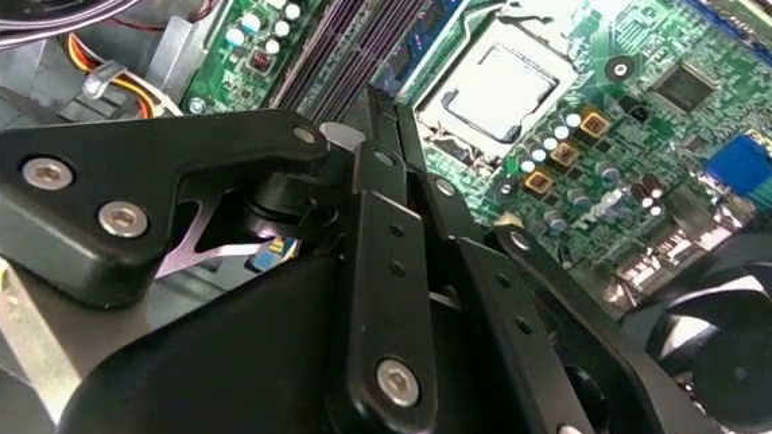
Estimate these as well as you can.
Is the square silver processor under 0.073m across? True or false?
true
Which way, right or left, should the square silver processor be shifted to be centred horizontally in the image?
left
